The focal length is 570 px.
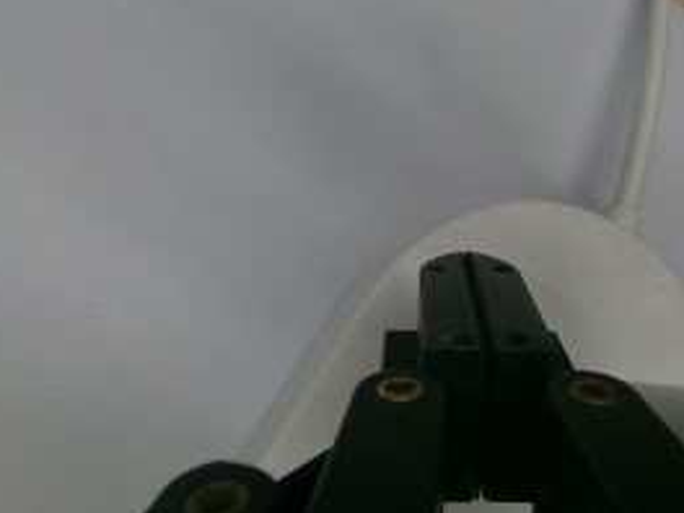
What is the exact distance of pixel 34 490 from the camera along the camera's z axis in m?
0.132

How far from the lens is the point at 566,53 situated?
0.571ft

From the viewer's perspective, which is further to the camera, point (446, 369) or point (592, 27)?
point (592, 27)

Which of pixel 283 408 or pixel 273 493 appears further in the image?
pixel 283 408

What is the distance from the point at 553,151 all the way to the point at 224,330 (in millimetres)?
110

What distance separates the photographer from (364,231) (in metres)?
0.154

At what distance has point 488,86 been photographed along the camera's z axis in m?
0.167

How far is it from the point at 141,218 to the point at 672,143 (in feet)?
0.542

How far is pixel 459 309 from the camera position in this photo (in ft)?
0.273

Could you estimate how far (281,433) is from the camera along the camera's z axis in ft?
0.346

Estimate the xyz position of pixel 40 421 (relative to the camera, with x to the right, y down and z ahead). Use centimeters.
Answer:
(-6.7, 3.7, 13.4)

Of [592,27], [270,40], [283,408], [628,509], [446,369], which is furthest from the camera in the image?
[592,27]

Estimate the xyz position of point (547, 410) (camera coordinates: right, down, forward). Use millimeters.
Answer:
(26, 19, 67)

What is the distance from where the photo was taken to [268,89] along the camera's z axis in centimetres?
15.4

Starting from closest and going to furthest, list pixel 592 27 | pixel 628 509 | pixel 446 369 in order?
pixel 628 509 → pixel 446 369 → pixel 592 27

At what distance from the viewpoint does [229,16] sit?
0.155 meters

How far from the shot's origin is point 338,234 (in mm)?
152

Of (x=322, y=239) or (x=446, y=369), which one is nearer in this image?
(x=446, y=369)

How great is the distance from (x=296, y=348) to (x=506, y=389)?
3.19 inches

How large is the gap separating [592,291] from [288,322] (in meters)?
0.077

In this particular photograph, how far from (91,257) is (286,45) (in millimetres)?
75

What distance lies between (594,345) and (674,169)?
0.084 meters

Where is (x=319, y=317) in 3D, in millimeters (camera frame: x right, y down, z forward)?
(-5, 16, 149)
